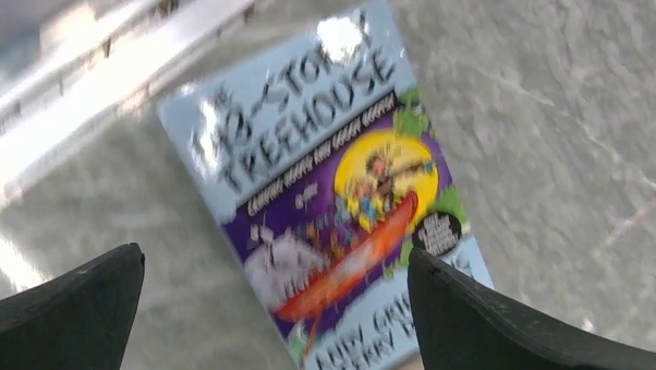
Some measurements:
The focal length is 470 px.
### Estimate the straight-line distance from the gripper tips to the book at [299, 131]. [inches]
4.5

